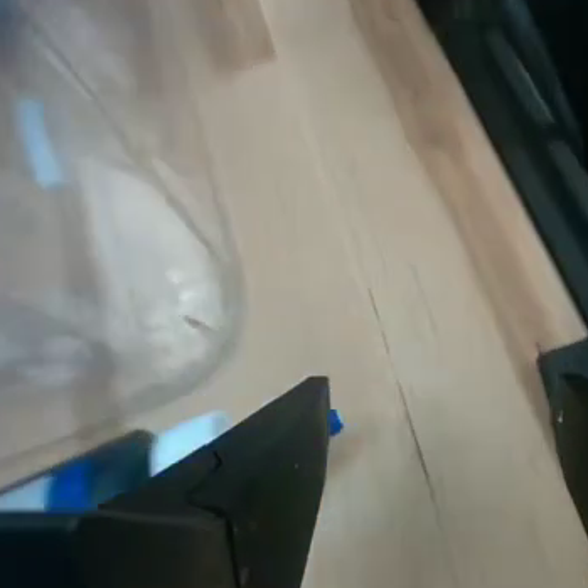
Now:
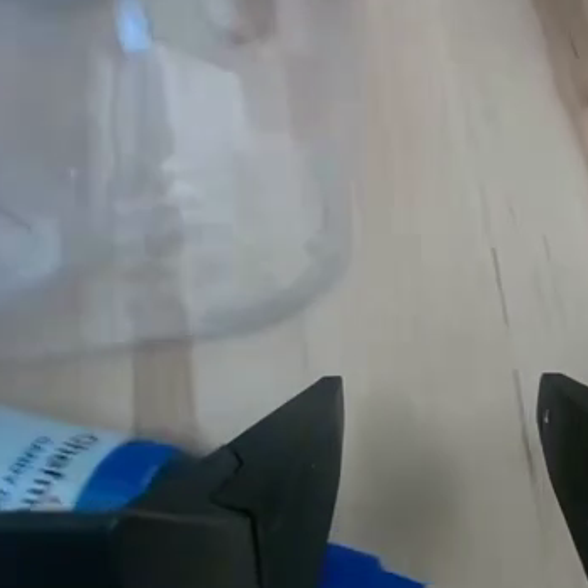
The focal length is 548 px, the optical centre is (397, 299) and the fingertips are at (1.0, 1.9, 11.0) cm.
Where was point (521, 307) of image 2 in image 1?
[397, 331]
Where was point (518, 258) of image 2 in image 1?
[390, 293]
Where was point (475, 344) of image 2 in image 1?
[361, 370]
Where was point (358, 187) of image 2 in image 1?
[250, 256]
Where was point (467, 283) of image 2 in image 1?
[349, 320]
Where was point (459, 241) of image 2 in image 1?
[338, 285]
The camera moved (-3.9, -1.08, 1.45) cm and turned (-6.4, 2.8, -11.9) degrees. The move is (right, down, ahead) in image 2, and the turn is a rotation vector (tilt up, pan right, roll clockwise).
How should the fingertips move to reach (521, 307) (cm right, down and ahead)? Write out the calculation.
Same point in image 1: (397, 331)
Lens distortion: small
Without the rotation = (397, 331) rotated by (6.4, -2.8, 11.9) degrees = (370, 267)
Disparity in x = 370 - 521 = -151 px
Pixels from centre = 370 - 397 = -27 px
Depth = (focal length * move right - pixels from centre * move ahead) / disparity = (548 * (-3.9) - (-27) * 1.45) / (-151) = (-2137.2 - (-39.15)) / (-151) = -2098.05 / (-151) = 13.9 cm
Right of the camera = (x - centre x) * depth / focal length = (521 - 397) * 13.9 / 548 = 3.1 cm
Down from the camera = (y - centre y) * depth / focal length = (307 - 299) * 13.9 / 548 = 0.2 cm
From the fingertips = (right, down, depth) - fingertips = (3.1, 0.2, 13.9) - (1.0, 1.9, 11.0) = (2.1, -1.7, 2.9) cm
Would the fingertips close on that exact spot? no
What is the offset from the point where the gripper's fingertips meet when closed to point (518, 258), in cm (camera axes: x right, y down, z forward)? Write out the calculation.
Same point in image 1: (390, 293)
Lens distortion: small
Without the rotation = (390, 293) rotated by (6.4, -2.8, 11.9) degrees = (371, 228)
Disparity in x = 371 - 518 = -147 px
Pixels from centre = 371 - 397 = -26 px
Depth = (focal length * move right - pixels from centre * move ahead) / disparity = (548 * (-3.9) - (-26) * 1.45) / (-147) = (-2137.2 - (-37.7)) / (-147) = -2099.5 / (-147) = 14.3 cm
Right of the camera = (x - centre x) * depth / focal length = (518 - 397) * 14.3 / 548 = 3.2 cm
Down from the camera = (y - centre y) * depth / focal length = (258 - 299) * 14.3 / 548 = -1.1 cm
From the fingertips = (right, down, depth) - fingertips = (3.2, -1.1, 14.3) - (1.0, 1.9, 11.0) = (2.2, -3.0, 3.3) cm
Would the fingertips close on that exact spot? no
